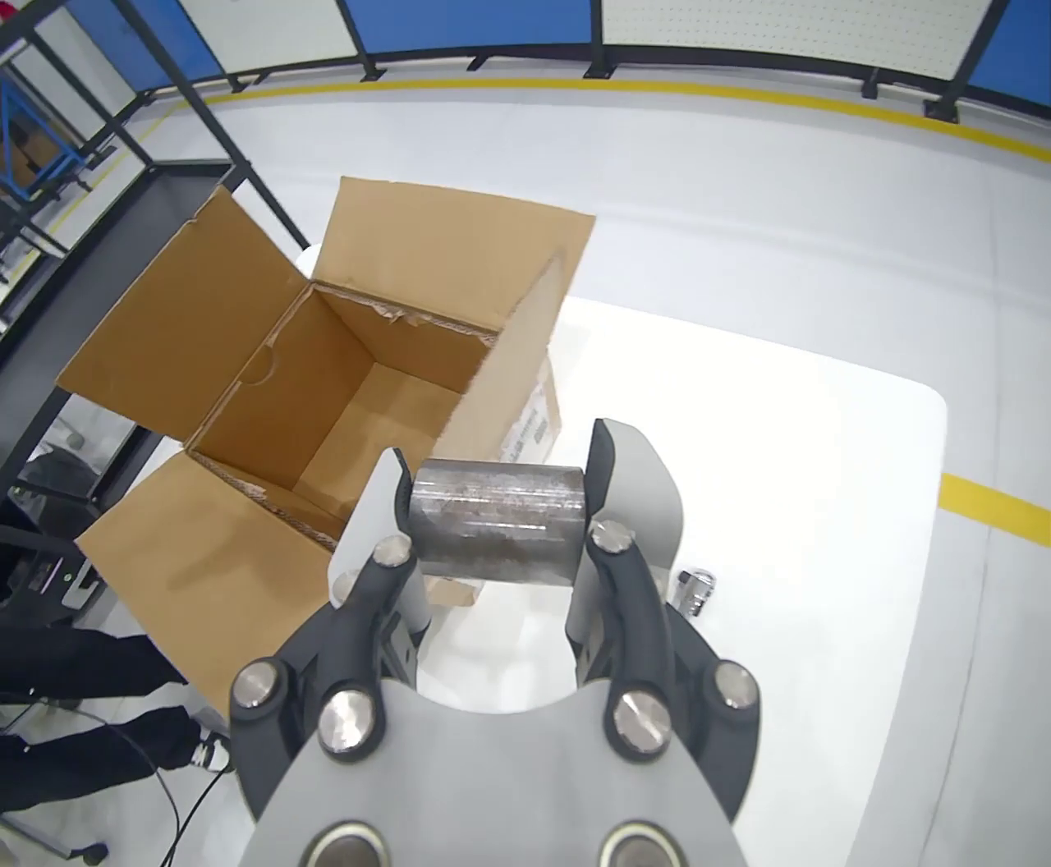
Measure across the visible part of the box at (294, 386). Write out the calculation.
Physical size ≈ 48.5 cm
Endpoints: (91, 558), (516, 200)
Size in the image = √((516 − 91)² + (558 − 200)²) = 556 px
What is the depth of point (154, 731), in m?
0.794
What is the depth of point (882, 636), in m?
0.340
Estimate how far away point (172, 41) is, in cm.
228.7
